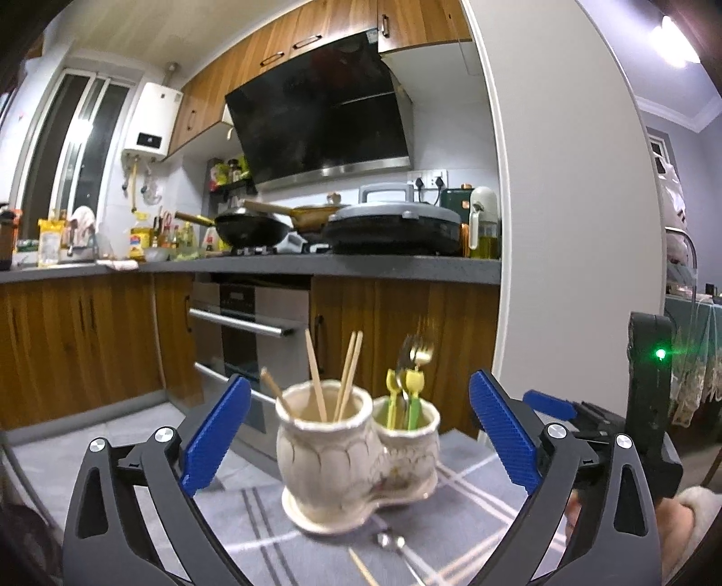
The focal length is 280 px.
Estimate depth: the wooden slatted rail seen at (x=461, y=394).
No wooden slatted rail in view.
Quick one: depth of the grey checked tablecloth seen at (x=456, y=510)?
0.241 m.
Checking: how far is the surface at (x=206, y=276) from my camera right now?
0.917 m.
